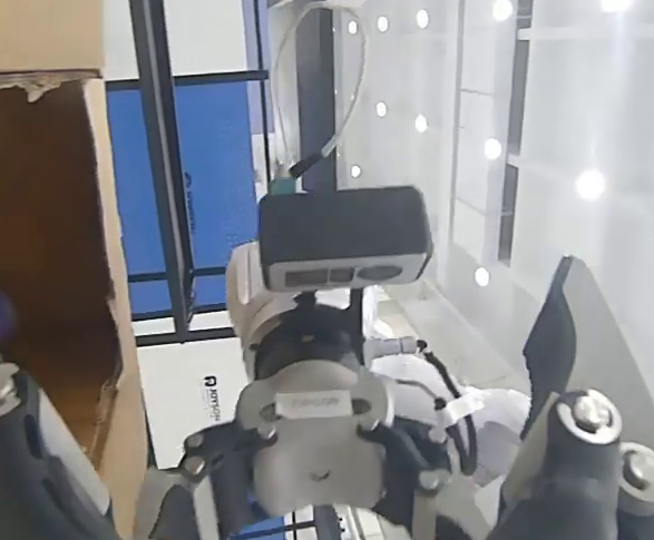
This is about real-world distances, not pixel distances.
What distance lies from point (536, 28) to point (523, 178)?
1.406 metres

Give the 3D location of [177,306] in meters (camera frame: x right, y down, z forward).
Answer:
(-0.321, 0.079, 1.140)

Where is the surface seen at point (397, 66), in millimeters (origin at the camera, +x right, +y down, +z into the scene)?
(860, -2487, 6420)

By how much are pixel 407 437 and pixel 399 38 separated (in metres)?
6.760

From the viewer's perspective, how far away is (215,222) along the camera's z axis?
330.1 centimetres

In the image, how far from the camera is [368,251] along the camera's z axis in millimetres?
203

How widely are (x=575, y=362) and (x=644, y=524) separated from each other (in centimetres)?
2.8

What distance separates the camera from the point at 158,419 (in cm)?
369.9

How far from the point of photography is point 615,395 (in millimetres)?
95

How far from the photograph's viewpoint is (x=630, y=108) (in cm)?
439.8

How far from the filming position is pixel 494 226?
5665 mm

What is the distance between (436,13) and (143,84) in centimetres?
568.2

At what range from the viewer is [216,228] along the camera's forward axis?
3.321m

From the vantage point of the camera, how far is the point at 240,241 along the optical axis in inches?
133.33

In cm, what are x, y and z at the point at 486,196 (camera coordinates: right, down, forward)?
(167.9, -77.6, 566.6)

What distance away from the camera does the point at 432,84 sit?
19.856 ft

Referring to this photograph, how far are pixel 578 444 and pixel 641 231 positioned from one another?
16.916 ft

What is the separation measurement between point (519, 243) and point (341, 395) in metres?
5.534
